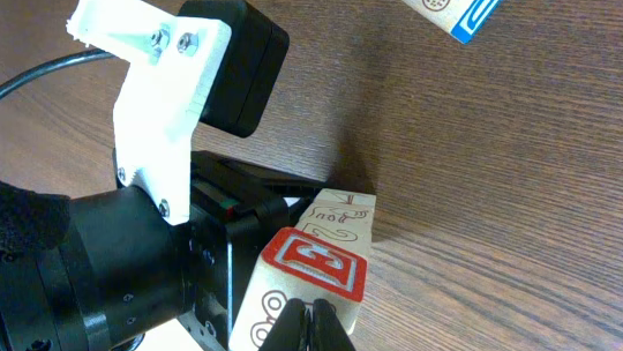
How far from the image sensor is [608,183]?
0.500ft

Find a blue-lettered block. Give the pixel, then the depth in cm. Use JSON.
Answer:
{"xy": [455, 0], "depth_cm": 14.8}

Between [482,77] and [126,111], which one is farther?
[482,77]

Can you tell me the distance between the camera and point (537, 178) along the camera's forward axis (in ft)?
0.545

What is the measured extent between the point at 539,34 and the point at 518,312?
126 millimetres

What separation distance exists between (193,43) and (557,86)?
0.146 metres

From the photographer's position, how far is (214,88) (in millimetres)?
119

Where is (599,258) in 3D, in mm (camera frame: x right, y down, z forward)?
(121, 35, 157)

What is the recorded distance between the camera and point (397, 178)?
20.2cm

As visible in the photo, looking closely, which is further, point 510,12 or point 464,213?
point 464,213

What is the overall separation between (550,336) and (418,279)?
0.208ft

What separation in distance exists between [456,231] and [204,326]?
12.6cm

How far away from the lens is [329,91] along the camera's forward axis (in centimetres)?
21.9

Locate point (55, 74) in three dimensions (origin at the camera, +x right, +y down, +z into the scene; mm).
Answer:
(-283, -112, 407)

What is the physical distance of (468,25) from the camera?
0.525 ft

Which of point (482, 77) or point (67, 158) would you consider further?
point (67, 158)

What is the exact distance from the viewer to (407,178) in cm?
19.9

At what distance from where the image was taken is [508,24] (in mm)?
165
